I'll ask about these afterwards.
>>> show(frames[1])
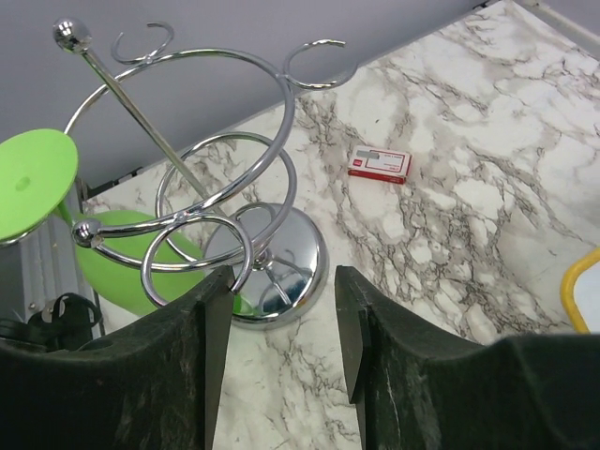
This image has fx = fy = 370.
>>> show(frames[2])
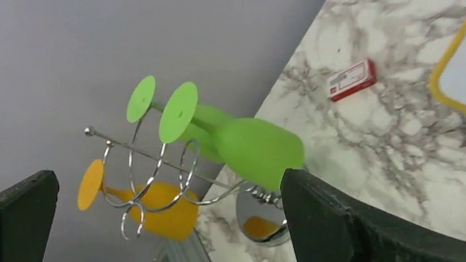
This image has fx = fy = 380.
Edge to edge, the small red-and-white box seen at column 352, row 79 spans 3.6 cm.
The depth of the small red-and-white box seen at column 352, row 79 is 53.7 cm.
